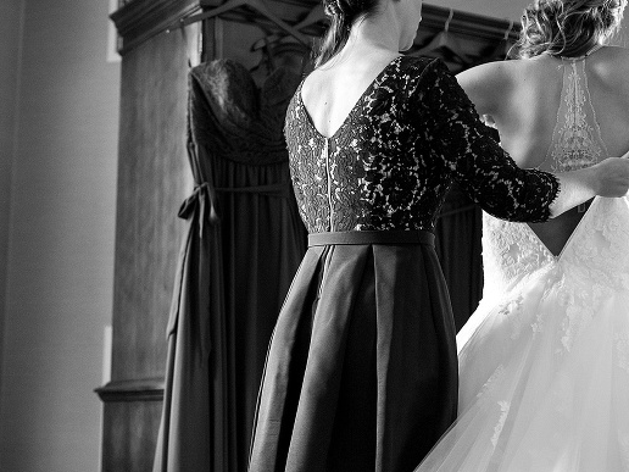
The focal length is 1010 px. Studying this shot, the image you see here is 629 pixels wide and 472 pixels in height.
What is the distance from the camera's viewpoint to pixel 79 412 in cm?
435

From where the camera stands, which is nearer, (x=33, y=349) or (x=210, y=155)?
(x=210, y=155)

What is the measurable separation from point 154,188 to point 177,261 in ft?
1.04

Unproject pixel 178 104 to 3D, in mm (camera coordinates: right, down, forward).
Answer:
(-506, -490, 3740)

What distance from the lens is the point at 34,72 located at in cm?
464

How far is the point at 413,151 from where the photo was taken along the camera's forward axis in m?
1.68

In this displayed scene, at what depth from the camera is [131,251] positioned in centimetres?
381

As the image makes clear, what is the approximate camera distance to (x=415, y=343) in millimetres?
1616

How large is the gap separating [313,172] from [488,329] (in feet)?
1.37

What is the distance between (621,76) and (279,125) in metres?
1.84

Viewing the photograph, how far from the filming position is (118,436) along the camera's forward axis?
3701 mm

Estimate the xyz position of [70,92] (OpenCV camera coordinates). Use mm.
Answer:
(-1123, -662, 4595)

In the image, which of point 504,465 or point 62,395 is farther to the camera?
point 62,395

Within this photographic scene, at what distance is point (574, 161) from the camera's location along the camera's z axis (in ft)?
6.13

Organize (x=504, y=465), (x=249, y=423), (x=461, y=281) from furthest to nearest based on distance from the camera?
(x=461, y=281) → (x=249, y=423) → (x=504, y=465)

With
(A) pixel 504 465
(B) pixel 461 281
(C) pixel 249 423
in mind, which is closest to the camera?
(A) pixel 504 465

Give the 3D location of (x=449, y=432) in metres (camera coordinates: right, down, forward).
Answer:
(0.21, 0.31, 1.59)

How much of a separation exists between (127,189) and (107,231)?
2.10 feet

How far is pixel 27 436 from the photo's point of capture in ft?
14.3

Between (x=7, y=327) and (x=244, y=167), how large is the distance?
1.56 meters

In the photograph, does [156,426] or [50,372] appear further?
[50,372]

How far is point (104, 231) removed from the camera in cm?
446

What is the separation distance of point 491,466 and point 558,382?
0.20 meters
